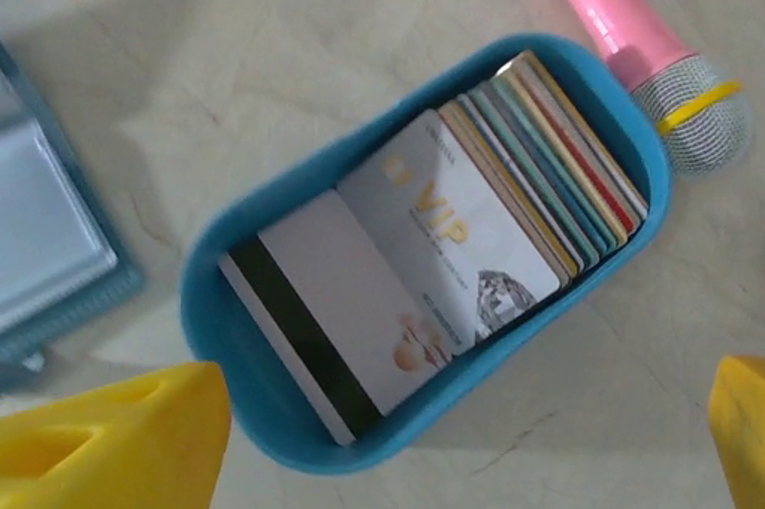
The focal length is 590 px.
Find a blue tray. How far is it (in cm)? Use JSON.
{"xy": [277, 417], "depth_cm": 20.6}
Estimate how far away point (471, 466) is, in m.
0.236
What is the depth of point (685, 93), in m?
0.247
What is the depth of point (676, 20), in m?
0.313
